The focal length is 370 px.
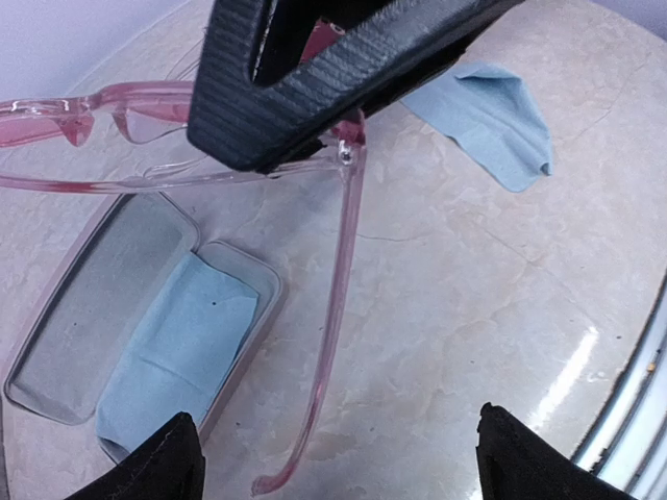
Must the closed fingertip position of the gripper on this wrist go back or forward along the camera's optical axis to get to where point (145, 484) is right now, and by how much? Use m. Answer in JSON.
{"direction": "back", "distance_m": 0.033}

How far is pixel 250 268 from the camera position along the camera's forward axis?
0.225 m

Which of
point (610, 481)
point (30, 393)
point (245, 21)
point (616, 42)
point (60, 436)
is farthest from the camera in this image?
point (616, 42)

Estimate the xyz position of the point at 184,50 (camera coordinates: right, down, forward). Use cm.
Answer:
(-19.0, -25.5, 39.5)

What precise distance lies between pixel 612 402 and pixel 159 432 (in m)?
0.222

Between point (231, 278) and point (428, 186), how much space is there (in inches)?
5.61

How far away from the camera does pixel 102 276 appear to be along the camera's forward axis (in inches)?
7.44

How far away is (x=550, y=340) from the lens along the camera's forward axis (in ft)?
0.597

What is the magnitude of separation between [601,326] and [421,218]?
0.135 meters

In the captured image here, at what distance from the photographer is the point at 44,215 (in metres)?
0.311

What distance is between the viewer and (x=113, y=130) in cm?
34.5

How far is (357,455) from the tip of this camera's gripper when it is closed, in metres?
0.100

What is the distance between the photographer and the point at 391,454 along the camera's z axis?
0.565 ft

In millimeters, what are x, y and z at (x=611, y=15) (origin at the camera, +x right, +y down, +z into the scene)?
(367, -313, 318)

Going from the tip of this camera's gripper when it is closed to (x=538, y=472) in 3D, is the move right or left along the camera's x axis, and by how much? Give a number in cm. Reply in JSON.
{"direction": "right", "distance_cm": 4.2}

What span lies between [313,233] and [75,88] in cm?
49.7

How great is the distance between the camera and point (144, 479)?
2.43 inches

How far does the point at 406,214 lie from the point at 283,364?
12.1 centimetres

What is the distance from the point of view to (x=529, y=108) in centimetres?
23.8

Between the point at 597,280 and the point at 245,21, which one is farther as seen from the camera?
the point at 597,280

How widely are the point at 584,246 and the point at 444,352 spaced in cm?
11.8

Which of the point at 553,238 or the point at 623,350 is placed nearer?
the point at 623,350

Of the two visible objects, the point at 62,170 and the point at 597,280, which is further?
the point at 62,170

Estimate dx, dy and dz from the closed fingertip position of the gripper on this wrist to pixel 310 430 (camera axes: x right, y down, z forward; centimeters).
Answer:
(-1.5, 4.8, 9.1)

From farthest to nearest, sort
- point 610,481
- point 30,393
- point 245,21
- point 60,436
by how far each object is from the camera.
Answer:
point 60,436
point 30,393
point 610,481
point 245,21

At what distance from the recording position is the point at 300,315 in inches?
8.51

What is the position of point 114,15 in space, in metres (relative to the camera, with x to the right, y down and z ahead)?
(-0.351, -0.376, 0.429)
